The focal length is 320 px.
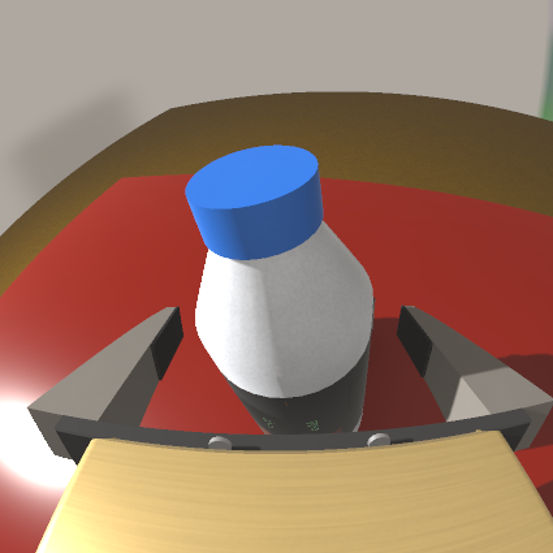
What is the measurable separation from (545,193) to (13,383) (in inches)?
106.81

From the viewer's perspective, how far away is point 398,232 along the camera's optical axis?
0.251 metres

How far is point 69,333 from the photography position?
239mm

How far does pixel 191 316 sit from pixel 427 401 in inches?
6.50

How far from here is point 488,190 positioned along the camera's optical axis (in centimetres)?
178.6

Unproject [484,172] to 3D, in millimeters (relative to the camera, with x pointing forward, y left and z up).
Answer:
(1959, -1522, 798)

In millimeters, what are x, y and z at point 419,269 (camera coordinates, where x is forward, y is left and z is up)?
(218, -103, 6)

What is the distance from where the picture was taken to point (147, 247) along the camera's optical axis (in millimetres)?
303

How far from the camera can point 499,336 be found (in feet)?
0.545

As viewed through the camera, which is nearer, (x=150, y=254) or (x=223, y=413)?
(x=223, y=413)

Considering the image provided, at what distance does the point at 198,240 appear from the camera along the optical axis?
29.3 cm

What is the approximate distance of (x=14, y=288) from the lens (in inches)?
12.53

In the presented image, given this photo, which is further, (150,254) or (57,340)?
(150,254)

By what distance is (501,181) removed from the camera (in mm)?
1850

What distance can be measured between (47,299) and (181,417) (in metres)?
0.225

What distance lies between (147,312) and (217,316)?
181 millimetres

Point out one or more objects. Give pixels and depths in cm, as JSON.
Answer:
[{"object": "bottle", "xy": [281, 293], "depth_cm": 7.2}]

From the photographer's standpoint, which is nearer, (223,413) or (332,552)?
(332,552)
